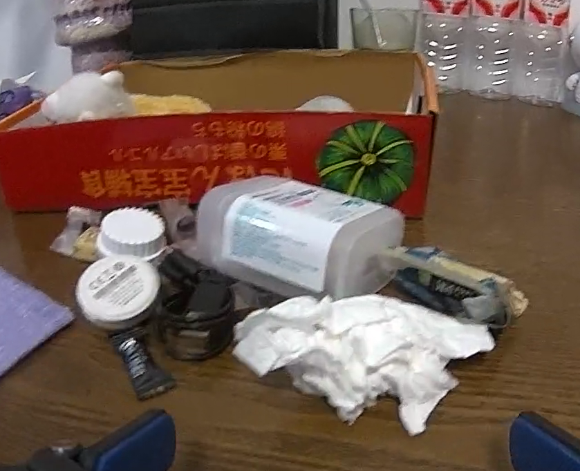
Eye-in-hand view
Verify: the point at (477, 141) has smaller depth from the camera than the red cardboard box at (218, 169). (yes/no) Answer: no
Depth estimate for the white plush toy at (90, 97), please. Answer: about 328 millimeters
Would you say the point at (431, 100) or the crumpled white tissue at (363, 349) is farther from the camera? Answer: the point at (431, 100)
How far into the scene is the point at (206, 434), counting from the camera? Answer: about 183 millimeters
